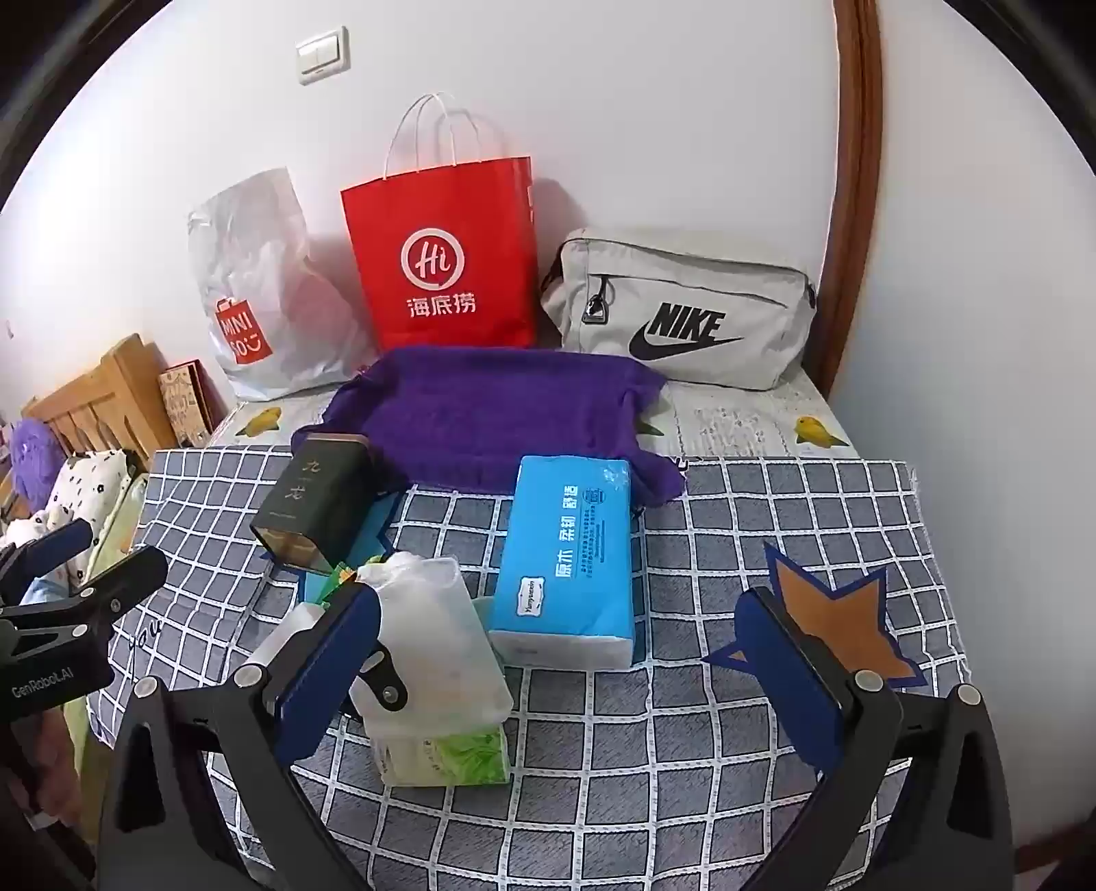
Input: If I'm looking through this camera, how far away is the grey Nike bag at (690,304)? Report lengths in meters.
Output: 0.467 m.
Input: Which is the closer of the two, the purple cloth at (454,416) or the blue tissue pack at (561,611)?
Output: The blue tissue pack is in front.
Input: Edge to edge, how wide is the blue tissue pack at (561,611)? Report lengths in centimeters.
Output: The blue tissue pack at (561,611): about 8.4 cm.
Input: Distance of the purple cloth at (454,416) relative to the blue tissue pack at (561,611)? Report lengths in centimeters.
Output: About 29.9 cm, straight-line.
